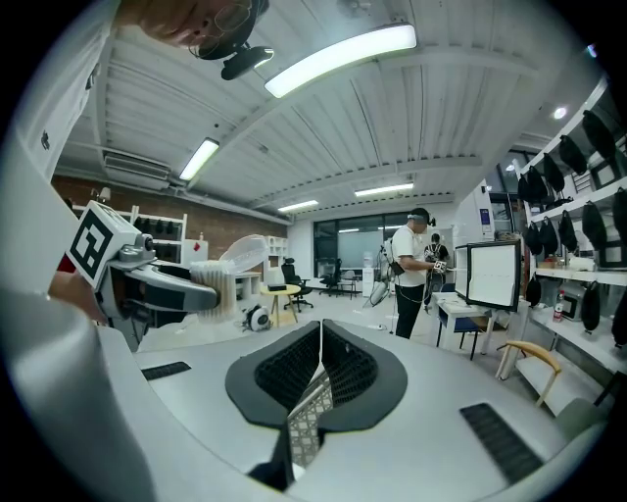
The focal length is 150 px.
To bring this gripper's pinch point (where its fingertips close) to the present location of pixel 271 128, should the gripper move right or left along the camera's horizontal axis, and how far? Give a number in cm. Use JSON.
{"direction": "left", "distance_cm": 66.2}

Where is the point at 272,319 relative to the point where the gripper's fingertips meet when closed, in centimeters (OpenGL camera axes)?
(-79.3, -110.6, -218.7)

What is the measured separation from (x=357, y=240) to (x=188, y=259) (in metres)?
4.586

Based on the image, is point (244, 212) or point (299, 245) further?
point (299, 245)

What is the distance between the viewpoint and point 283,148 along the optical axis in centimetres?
208.4

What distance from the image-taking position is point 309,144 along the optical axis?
201.9 cm

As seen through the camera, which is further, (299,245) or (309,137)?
(299,245)

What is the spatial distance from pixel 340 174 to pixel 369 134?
114.1 cm

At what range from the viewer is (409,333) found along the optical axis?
1268 millimetres

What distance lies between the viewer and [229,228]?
12.299ft

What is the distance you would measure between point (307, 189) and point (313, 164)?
0.732m

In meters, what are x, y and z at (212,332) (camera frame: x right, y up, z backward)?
(-1.694, -1.294, -1.836)

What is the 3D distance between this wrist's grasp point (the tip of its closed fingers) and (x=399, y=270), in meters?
1.408

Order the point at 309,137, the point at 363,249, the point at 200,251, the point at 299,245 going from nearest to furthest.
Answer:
the point at 309,137
the point at 200,251
the point at 363,249
the point at 299,245

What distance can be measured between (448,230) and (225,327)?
17.240 feet

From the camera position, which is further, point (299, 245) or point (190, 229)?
point (299, 245)

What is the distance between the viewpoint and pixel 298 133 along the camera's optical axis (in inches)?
70.34

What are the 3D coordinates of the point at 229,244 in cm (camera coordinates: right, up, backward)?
(-253.0, 15.4, -375.4)

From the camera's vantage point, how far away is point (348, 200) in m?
4.367

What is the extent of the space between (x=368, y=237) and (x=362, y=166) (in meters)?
2.533

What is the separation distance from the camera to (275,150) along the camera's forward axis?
6.929ft

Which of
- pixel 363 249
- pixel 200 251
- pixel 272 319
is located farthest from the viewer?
pixel 363 249

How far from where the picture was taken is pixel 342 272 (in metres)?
4.883

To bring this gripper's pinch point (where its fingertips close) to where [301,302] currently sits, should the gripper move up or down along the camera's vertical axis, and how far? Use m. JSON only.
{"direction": "down", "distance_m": 1.200}

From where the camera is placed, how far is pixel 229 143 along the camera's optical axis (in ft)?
5.039

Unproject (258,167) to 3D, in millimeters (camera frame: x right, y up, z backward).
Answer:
(-1196, 1592, -2505)

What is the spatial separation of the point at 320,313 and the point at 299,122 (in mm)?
3339
